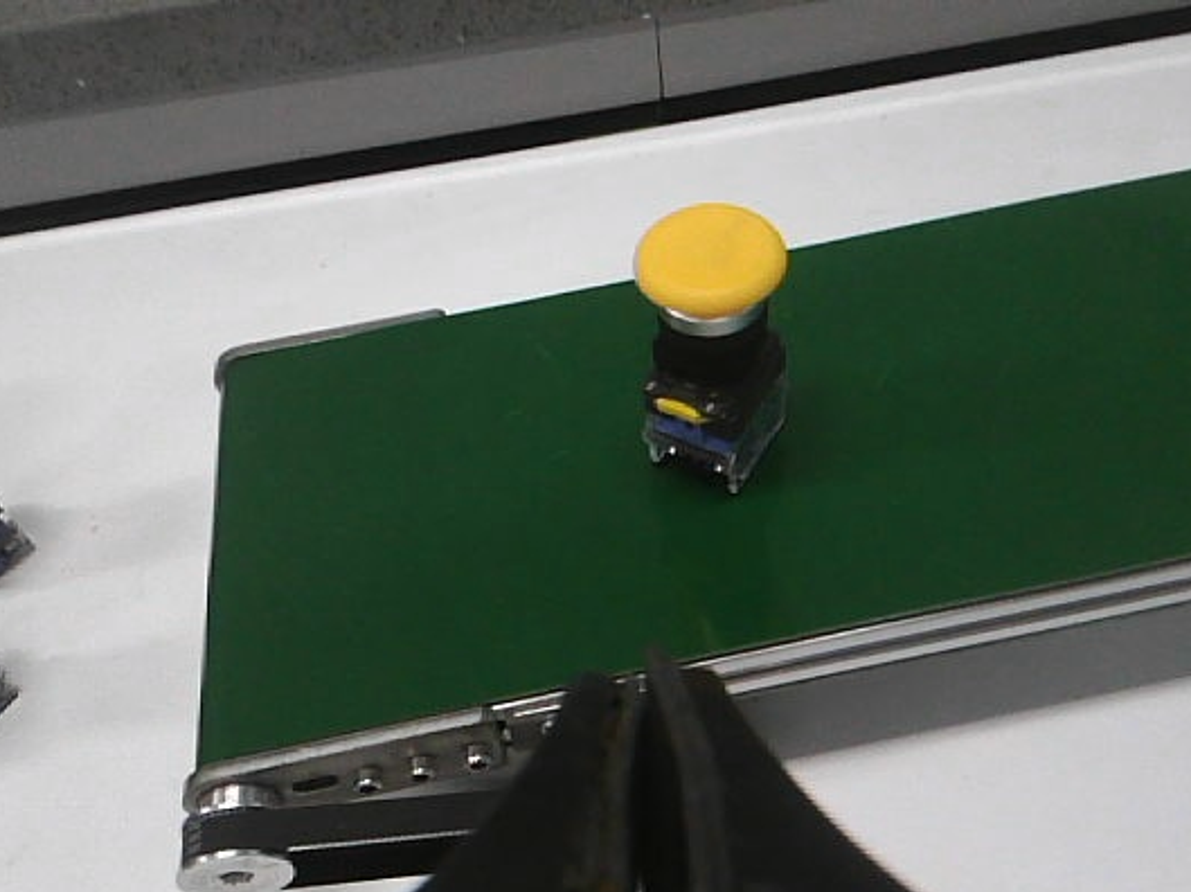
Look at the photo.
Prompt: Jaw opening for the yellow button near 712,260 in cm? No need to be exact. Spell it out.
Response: Four centimetres.

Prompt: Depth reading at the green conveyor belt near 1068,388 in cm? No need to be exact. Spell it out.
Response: Thirty-three centimetres.

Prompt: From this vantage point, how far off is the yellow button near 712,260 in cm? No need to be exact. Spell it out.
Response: Twenty-six centimetres.

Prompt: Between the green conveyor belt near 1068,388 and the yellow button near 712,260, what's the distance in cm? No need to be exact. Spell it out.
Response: Thirteen centimetres.

